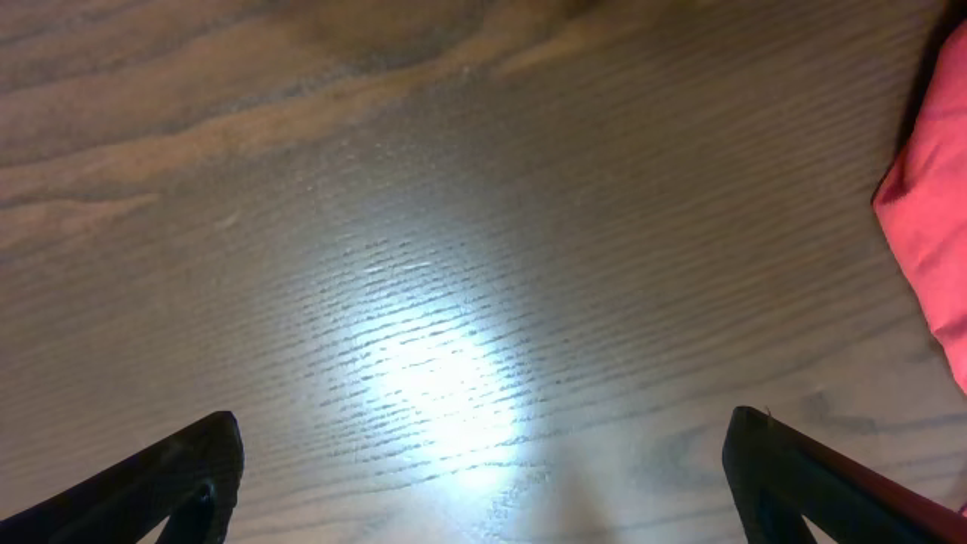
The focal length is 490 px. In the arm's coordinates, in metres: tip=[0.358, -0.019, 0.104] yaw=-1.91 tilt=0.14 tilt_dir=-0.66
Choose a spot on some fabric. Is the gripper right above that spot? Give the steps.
Fabric: pixel (922, 195)
Where the gripper would land: (468, 271)
Gap right in the image ≈ 0.180 m
Gap up in the image ≈ 0.033 m
Image right, in the arm's axes = (cos(yaw), sin(yaw)) = (cos(-1.91), sin(-1.91)) = (-0.333, -0.943)
Image up, in the arm's axes = (-sin(yaw), cos(yaw)) = (0.943, -0.333)
Move = gap right × image right + gap up × image up = 0.180 × (-0.333, -0.943) + 0.033 × (0.943, -0.333) = (-0.029, -0.181) m
Target = tip + move = (0.358, -0.019) + (-0.029, -0.181) = (0.329, -0.200) m
Length of the move = √((-0.029)² + (-0.181)²) = 0.183 m
Lined up (within 0.02 m)? 0.183 ≥ 0.02, so no
